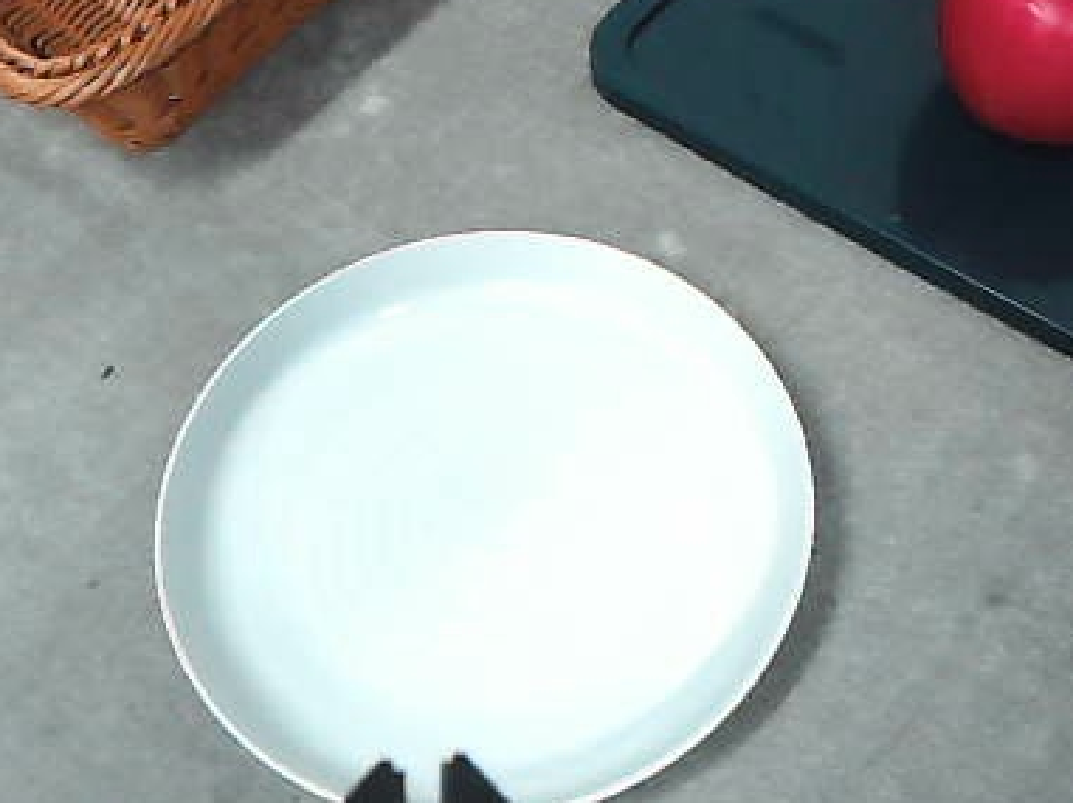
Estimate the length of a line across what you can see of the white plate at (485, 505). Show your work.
Actual size ≈ 18.4 cm
Opposite edges: (158, 541), (813, 509)
Size in the image = √((813 − 158)² + (541 − 509)²) = 656 px
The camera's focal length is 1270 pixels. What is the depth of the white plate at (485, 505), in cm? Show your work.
Depth = focal length × actual size ÷ size in the image = 1270 × 18.4 ÷ 656 = 35.6 cm
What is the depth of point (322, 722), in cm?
34.8
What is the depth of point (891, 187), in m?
0.40
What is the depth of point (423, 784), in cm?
33.5
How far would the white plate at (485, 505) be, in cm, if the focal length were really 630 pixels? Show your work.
Depth = focal length × actual size ÷ size in the image = 630 × 18.4 ÷ 656 = 17.7 cm
